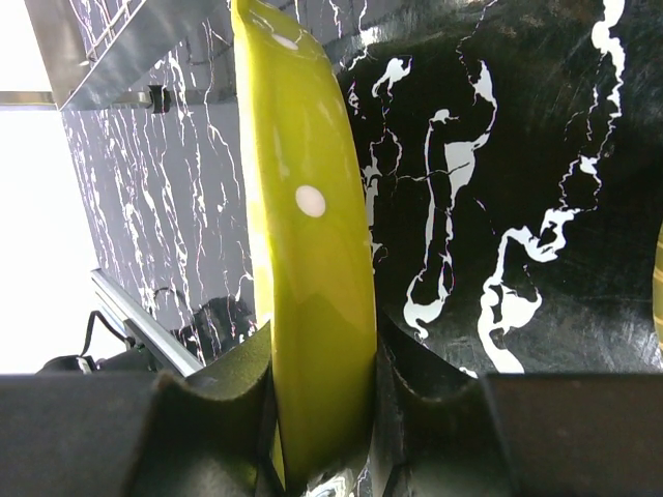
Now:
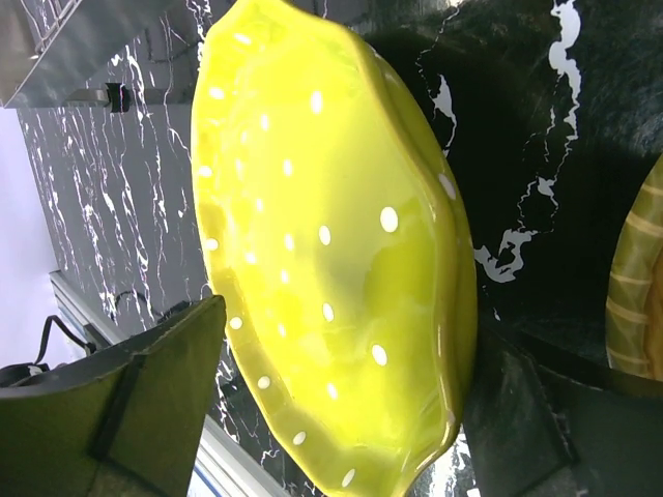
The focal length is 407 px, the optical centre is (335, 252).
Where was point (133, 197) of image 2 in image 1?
[172, 194]
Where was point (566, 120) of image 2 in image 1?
[609, 98]
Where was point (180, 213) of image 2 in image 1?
[220, 208]
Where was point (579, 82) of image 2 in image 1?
[623, 60]
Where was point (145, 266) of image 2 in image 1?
[184, 261]
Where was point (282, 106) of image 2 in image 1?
hidden
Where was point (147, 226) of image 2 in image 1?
[187, 221]
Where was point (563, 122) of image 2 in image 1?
[606, 100]
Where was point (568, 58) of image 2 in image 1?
[611, 37]
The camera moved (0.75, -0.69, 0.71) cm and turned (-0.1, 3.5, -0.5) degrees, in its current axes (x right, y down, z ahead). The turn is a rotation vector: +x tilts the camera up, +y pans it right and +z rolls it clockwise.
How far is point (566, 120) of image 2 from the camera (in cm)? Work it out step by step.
In image 1: (609, 98)
Lens distortion: small
Without the rotation = (609, 98) rotated by (0.1, -3.5, 0.5) degrees = (576, 105)
Disparity in y = 105 − 120 = -15 px
Pixels from centre = 105 − 252 = -147 px
Depth = (focal length × move down − pixels from centre × move ahead) ÷ disparity = (407 × (-0.69) − (-147) × 0.71) ÷ (-15) = (-280.83 − (-104.37)) ÷ (-15) = -176.46 ÷ (-15) = 11.8 cm
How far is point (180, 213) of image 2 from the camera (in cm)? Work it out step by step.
In image 1: (220, 208)
Lens distortion: small
Without the rotation = (220, 208) rotated by (0.1, -3.5, 0.5) degrees = (193, 205)
Disparity in x = 193 − 180 = 13 px
Pixels from centre = 193 − 335 = -142 px
Depth = (focal length × move right − pixels from centre × move ahead) ÷ disparity = (407 × 0.75 − (-142) × 0.71) ÷ 13 = (305.25 − (-100.82)) ÷ 13 = 406.07 ÷ 13 = 31.2 cm
